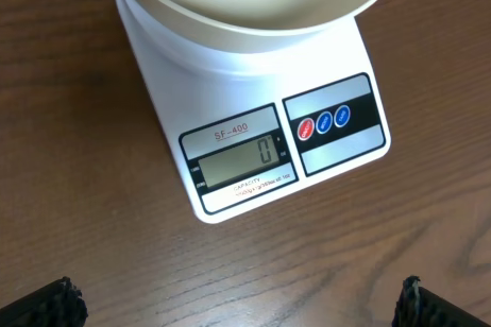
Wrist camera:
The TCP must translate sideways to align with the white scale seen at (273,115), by 2 cm right.
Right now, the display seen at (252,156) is 14 cm from the gripper tips.
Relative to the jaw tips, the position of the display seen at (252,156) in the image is higher.
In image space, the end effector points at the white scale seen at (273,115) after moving up.
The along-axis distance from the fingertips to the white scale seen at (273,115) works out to 15 cm.
